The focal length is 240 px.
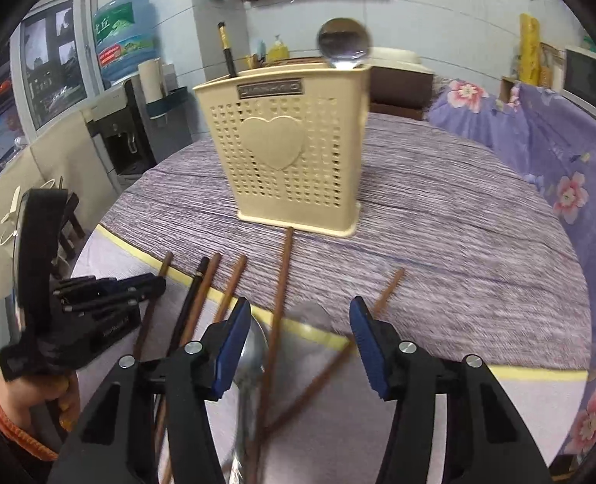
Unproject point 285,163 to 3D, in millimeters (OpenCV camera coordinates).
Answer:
(-10, -65, 189)

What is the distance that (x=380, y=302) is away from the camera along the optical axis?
17.5 cm

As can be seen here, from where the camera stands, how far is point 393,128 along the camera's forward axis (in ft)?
1.399

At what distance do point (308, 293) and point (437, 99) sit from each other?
29.01 inches

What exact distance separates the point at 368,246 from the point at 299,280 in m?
0.074

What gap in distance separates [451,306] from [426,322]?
1.17 inches

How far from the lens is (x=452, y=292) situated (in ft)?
0.560

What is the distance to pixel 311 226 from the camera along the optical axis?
239 millimetres

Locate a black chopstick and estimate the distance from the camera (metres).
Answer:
[227,50], 0.178 metres

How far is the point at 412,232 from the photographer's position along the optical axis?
225 mm

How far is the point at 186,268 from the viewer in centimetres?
22.3

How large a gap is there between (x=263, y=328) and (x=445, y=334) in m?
0.143

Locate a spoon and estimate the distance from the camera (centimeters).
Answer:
(344, 43), 14.0 centimeters

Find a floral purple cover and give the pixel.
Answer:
[550,155]

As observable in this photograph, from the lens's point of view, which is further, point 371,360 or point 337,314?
point 337,314

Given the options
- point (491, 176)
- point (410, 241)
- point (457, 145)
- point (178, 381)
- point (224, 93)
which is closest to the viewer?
point (178, 381)

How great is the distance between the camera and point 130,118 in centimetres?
62.6

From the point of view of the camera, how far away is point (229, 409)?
0.423ft

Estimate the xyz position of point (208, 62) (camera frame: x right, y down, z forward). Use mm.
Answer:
(-366, -730, 711)
